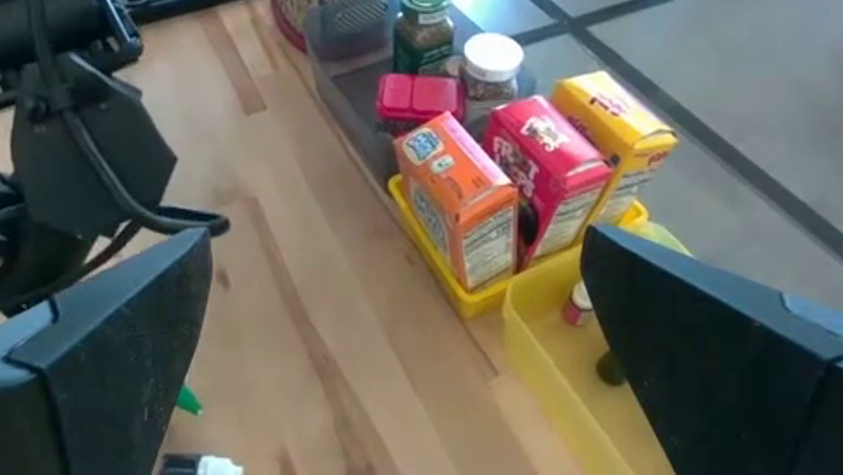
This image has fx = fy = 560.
what in-plane offset gets the end effector aligned with the yellow tray at (474, 303) in the wrist cam view
Correction is 6.4 cm right and 15.5 cm down.

Does the yellow box at (634, 140) lie left or right of the jaws?
Easy: right.

How deep is the red box at (558, 171) relative to the fingertips, in the gripper's pointing direction?
That'd be 20.9 cm.

What is the depth gap between the gripper fingertips and the yellow box at (634, 140), along the approach direction only?
22.3 cm or so.

